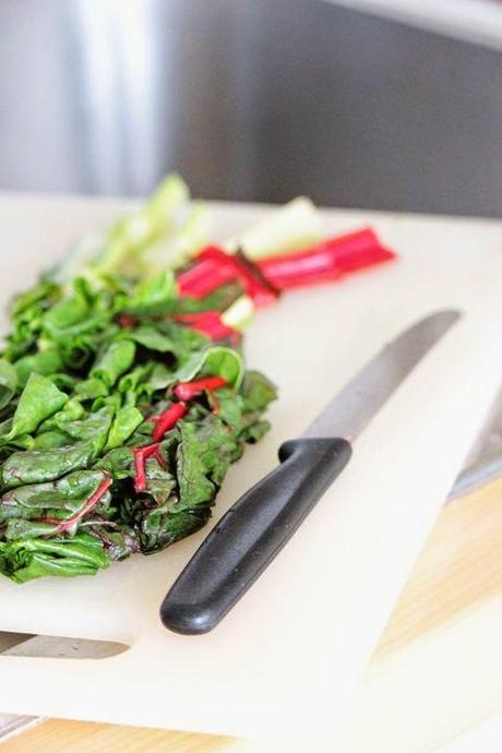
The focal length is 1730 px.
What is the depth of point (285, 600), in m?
0.646
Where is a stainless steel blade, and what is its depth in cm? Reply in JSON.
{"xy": [380, 379], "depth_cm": 77.4}
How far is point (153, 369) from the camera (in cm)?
75.6
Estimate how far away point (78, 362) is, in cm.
78.9
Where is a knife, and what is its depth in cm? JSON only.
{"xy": [291, 487], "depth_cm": 67.3}
